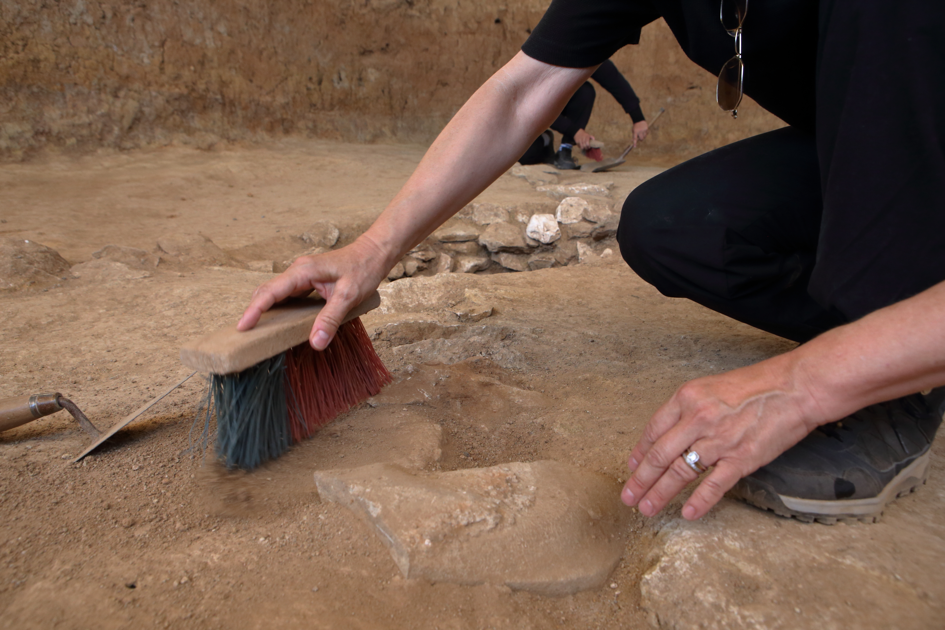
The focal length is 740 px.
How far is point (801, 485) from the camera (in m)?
0.715
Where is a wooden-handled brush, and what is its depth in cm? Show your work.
Location: (283, 378)
Edges: (205, 417), (369, 338)
Span in the image = √((369 − 205)² + (417 − 338)²) = 182 px
Real span ≈ 20.3 cm
Distance from the camera = focal length × real span ÷ span in the image = 740 × 20.3 ÷ 182 = 82.5 cm
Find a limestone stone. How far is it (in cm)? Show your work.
Location: (490, 523)
Edges: (320, 495), (621, 540)
Span in the image = √((621 − 320)² + (540 − 495)²) = 304 px
Real span ≈ 28.7 cm
Distance from the camera = focal length × real span ÷ span in the image = 740 × 28.7 ÷ 304 = 69.9 cm
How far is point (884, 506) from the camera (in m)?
0.739
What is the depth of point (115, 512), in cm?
74.6
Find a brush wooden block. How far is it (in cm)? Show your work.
Location: (262, 336)
Edges: (184, 363), (379, 295)
Span in the image = √((379 − 184)² + (363 − 295)²) = 207 px
Real span ≈ 21.5 cm
Distance from the camera = focal length × real span ÷ span in the image = 740 × 21.5 ÷ 207 = 76.9 cm
